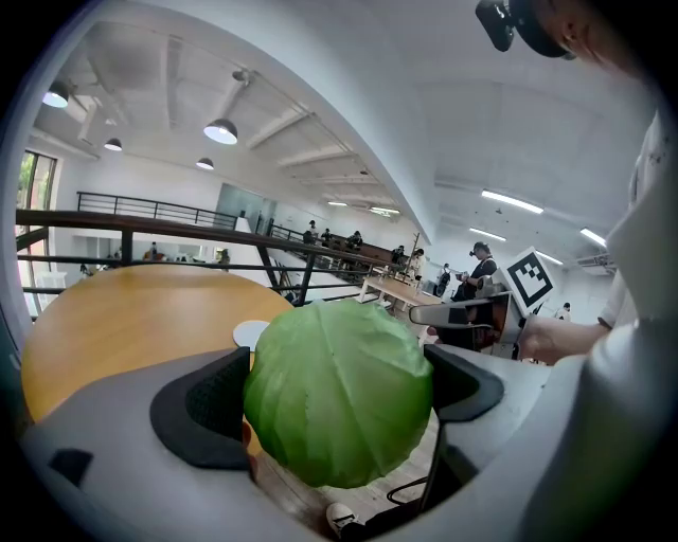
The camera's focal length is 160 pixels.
small white dish position in the image: (251, 333)
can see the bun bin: no
range to the round green cabbage near (339, 391) (m): 0.07
